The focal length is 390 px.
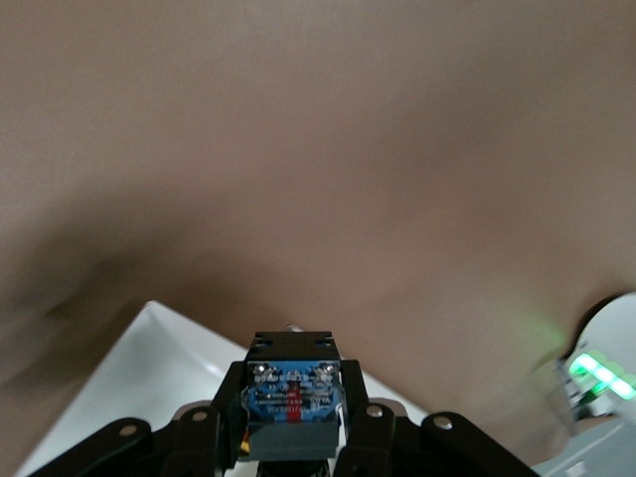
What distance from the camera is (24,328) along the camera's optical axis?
0.370m

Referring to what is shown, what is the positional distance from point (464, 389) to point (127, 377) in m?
0.453

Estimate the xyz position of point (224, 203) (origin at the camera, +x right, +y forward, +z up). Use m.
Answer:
(-0.095, 0.378, 0.036)

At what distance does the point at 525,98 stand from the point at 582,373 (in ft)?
1.354

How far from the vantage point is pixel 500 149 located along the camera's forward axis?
0.435m

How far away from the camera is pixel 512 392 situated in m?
0.588

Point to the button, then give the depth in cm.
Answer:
[292, 391], 13.4 cm

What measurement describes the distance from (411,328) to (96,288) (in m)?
0.363

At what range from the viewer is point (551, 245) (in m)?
0.506

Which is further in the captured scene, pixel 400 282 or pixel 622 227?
pixel 622 227

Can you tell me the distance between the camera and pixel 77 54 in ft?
1.005

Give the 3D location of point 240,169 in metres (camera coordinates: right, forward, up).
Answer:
(-0.077, 0.371, 0.068)

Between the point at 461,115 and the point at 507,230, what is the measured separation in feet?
0.529

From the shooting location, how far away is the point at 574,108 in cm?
44.1

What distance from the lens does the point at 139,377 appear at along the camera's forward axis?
1.081 ft

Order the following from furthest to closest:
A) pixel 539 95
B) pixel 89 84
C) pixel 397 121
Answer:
pixel 539 95 → pixel 397 121 → pixel 89 84

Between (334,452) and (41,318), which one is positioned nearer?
(334,452)

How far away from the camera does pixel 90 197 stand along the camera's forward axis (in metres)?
0.345
